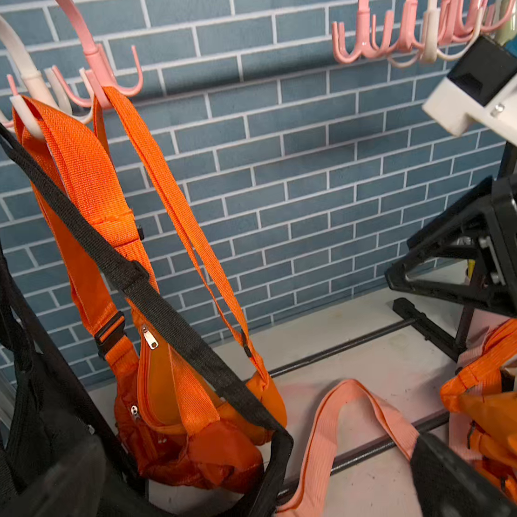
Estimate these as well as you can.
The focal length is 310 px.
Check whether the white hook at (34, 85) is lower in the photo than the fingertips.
No.
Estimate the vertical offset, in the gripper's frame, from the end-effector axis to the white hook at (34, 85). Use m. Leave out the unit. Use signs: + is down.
-0.092
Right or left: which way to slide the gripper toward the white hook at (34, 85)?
left
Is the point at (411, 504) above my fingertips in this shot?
No.
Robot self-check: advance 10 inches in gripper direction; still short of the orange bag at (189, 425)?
No.
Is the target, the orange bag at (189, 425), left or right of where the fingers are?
left
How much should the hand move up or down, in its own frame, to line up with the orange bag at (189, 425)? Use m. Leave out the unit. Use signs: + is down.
0.198
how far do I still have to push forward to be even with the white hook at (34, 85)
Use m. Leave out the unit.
0.216
